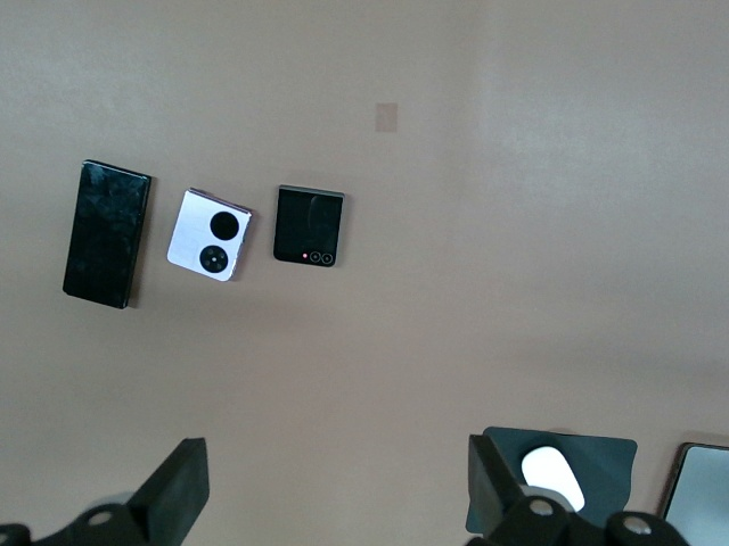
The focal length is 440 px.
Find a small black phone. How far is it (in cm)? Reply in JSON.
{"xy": [112, 192], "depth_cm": 47.8}
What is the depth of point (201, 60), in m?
0.456
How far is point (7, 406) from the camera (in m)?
0.541
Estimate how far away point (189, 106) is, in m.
0.467
